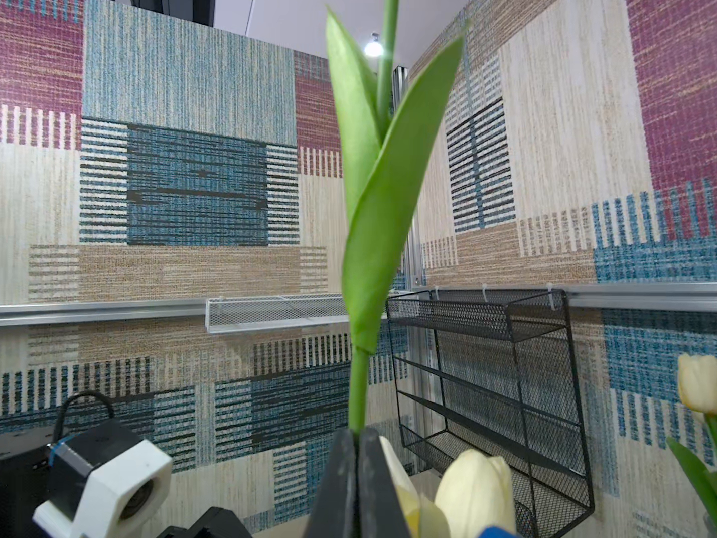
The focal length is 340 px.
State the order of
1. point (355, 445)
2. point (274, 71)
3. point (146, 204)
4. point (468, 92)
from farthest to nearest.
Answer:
point (274, 71)
point (468, 92)
point (146, 204)
point (355, 445)

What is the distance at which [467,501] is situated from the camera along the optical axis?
143 millimetres

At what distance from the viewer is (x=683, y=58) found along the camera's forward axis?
394 mm

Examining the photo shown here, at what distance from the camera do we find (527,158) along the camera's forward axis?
581mm

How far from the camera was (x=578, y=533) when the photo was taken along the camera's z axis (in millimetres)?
540

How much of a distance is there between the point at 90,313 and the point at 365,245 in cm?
66.1

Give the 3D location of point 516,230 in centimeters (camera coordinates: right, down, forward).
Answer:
(28.5, -6.6, 61.4)

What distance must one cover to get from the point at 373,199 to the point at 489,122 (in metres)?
0.657

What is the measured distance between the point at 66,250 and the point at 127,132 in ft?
0.735

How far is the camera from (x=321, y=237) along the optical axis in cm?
78.7

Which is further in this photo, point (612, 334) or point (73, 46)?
point (73, 46)

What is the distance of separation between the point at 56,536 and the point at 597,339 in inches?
23.95

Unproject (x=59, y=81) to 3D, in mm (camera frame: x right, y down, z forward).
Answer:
(-522, -308, 579)

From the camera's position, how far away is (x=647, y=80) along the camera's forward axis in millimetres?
425

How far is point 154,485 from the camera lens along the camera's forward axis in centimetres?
17.7

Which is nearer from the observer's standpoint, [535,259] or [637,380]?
[637,380]

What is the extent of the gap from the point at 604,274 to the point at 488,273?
20.8 centimetres

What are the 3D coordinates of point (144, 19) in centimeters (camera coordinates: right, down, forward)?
(-41.5, -45.4, 64.1)

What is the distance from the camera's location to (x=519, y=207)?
1.985 feet

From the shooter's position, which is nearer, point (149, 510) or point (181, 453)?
point (149, 510)

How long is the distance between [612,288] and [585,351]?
0.129 metres

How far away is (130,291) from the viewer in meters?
0.614

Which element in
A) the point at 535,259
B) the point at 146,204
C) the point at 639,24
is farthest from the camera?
the point at 146,204
